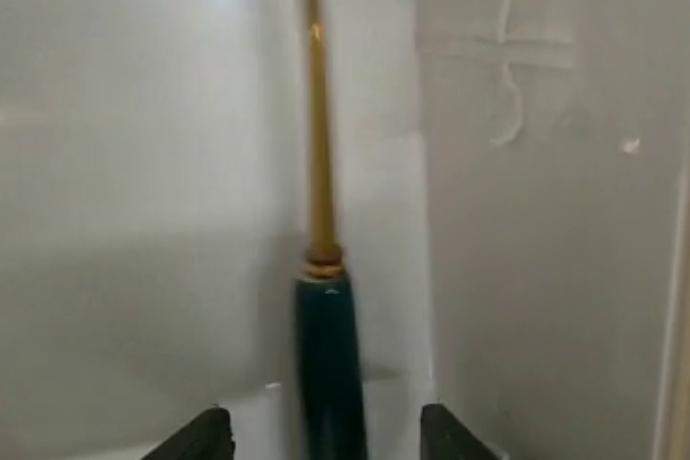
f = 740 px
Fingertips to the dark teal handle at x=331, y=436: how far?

The gap is 0.6 cm.

